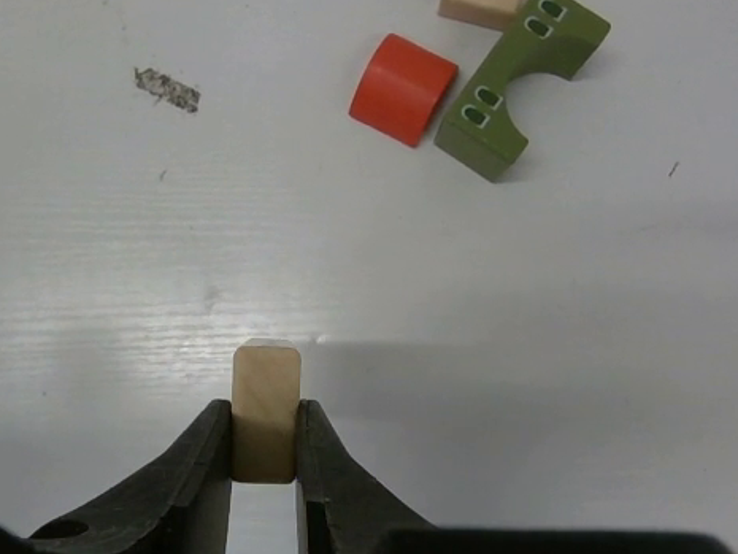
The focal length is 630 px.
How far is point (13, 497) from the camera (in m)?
0.261
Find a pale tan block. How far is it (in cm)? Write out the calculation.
Position in the image: (265, 365)
Edges: (261, 481), (268, 342)
Apparent size = √((268 − 261)² + (481 − 342)²) = 139 px
Real size ≈ 3.1 cm
Distance from the camera = focal length × real size / apparent size = 630 × 3.1 / 139 = 14.1 cm
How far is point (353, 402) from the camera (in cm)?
25.0
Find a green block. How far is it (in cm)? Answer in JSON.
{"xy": [554, 35], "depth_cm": 21.6}
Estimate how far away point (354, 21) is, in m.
0.253
